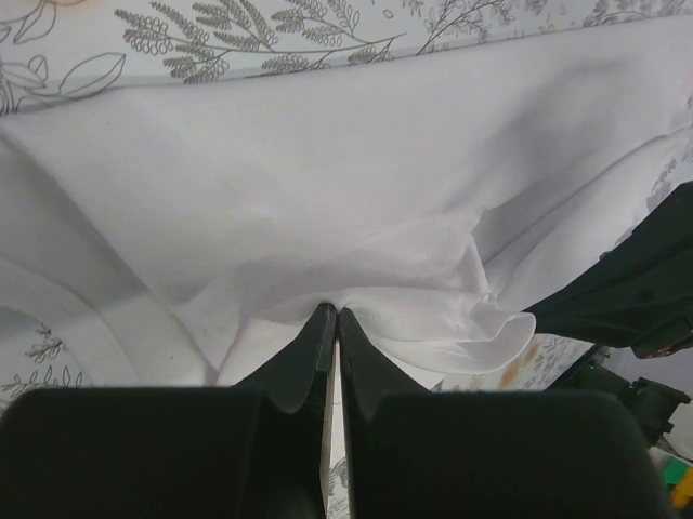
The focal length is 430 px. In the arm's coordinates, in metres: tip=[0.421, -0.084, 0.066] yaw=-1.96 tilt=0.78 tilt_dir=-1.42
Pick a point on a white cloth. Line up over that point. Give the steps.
White cloth: pixel (256, 200)
Spot straight below the gripper: (259, 261)
Gap right in the image ~ 0.002 m
Gap up in the image ~ 0.028 m
Image right, in the arm's axes = (cos(yaw), sin(yaw)) = (cos(-1.96), sin(-1.96)) = (-0.379, -0.925)
Image up, in the arm's axes = (-sin(yaw), cos(yaw)) = (0.925, -0.379)
Move = gap right * image right + gap up * image up = 0.002 * (-0.379, -0.925) + 0.028 * (0.925, -0.379) = (0.025, -0.012) m
Target = tip + move = (0.421, -0.084) + (0.025, -0.012) = (0.446, -0.096) m
Length of the move = sqrt(0.025**2 + (-0.012)**2) = 0.028 m
Lined up before moving (within 0.02 m)? 0.028 >= 0.02, so no
